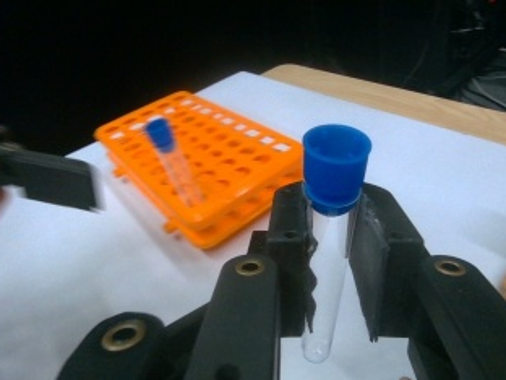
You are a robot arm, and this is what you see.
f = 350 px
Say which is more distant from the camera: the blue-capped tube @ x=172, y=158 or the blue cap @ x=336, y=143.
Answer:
blue-capped tube
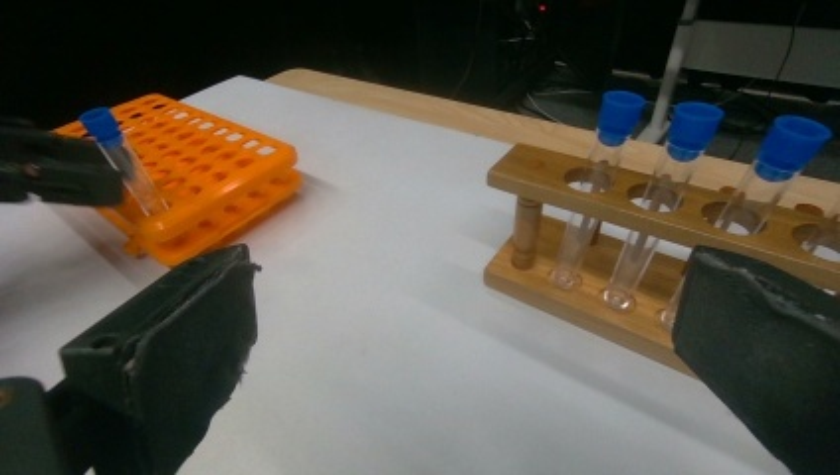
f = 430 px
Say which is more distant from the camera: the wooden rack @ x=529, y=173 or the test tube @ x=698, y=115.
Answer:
wooden rack
